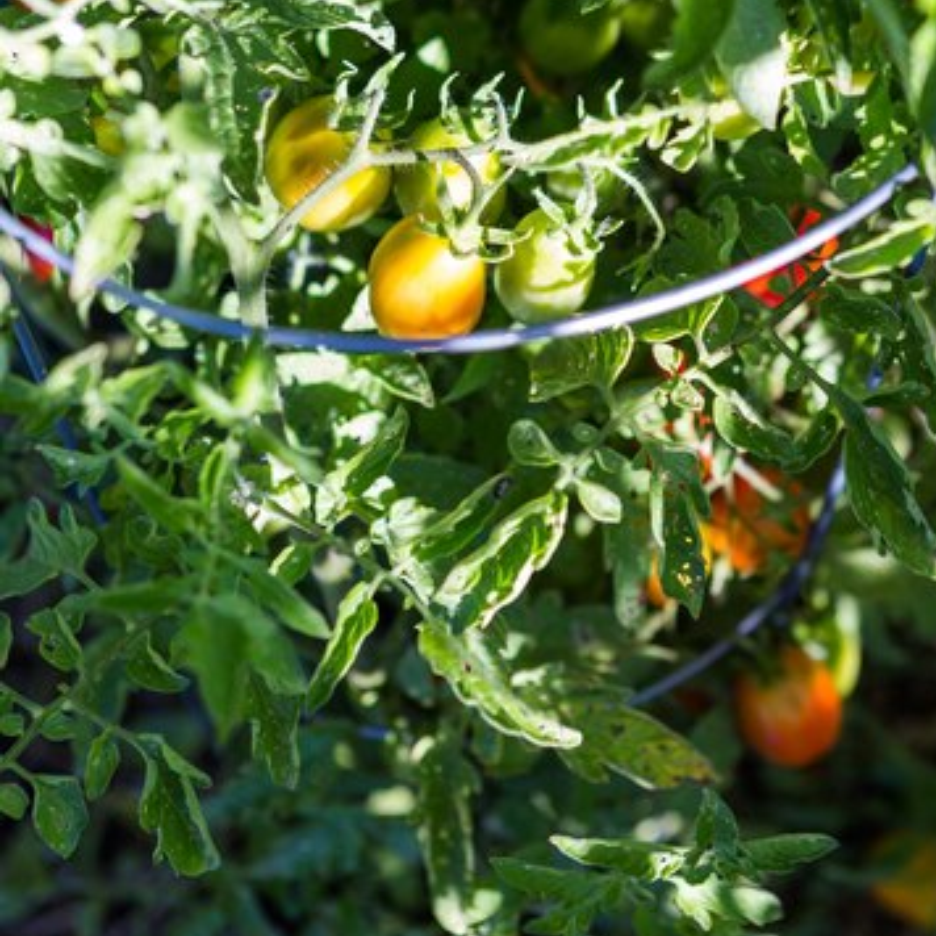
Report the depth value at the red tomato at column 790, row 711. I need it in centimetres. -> 86.9 cm
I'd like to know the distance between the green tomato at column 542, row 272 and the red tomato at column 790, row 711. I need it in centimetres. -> 23.3 cm
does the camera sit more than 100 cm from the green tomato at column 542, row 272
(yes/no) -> no
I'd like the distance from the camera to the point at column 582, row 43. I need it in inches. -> 30.8 in
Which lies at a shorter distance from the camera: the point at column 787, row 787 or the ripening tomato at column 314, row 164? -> the ripening tomato at column 314, row 164
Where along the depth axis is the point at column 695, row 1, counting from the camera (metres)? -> 0.590 m
